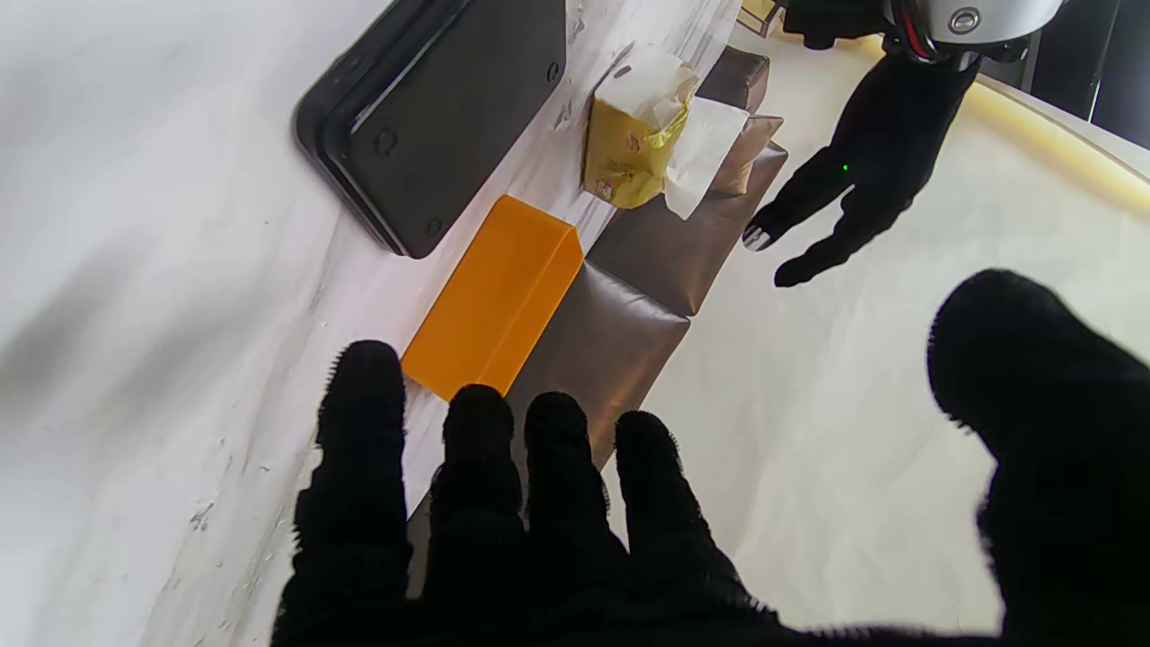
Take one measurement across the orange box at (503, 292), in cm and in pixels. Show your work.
Real size ≈ 15.3 cm
Opposite edges: (441, 396), (550, 216)
Apparent size = √((550 − 441)² + (396 − 216)²) = 210 px
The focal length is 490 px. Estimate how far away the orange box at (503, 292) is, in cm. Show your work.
Depth = focal length × real size ÷ apparent size = 490 × 15.3 ÷ 210 = 35.7 cm
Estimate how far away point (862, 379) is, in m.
0.71
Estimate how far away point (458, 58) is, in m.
0.21
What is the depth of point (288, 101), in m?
0.17
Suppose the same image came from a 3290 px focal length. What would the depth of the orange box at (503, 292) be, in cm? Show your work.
Depth = focal length × real size ÷ apparent size = 3290 × 15.3 ÷ 210 = 239.7 cm
